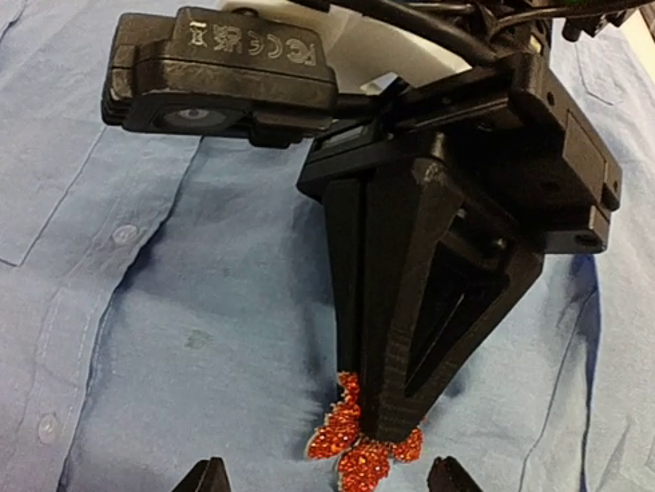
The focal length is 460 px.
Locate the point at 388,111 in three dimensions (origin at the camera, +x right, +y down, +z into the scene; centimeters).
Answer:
(1.8, -4.1, 13.3)

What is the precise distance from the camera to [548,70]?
0.323 feet

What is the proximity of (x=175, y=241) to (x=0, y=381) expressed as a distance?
0.098 m

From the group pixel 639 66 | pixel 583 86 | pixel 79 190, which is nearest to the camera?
pixel 79 190

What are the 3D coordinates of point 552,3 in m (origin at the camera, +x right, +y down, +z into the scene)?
(0.084, -0.090, 0.138)

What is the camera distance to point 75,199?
19.4 cm

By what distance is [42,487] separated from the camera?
13.1 centimetres

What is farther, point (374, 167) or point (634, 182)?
point (634, 182)

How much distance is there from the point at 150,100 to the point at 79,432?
0.128m

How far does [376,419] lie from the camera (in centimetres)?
12.2

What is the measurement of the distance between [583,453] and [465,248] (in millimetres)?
106

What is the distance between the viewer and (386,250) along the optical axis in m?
0.120

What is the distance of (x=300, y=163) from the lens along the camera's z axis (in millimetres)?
209

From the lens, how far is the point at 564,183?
109mm

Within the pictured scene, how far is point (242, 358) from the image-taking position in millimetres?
162

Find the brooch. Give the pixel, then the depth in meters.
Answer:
(364, 451), 0.129 meters

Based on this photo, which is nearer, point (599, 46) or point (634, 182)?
point (634, 182)

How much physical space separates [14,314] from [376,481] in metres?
0.160
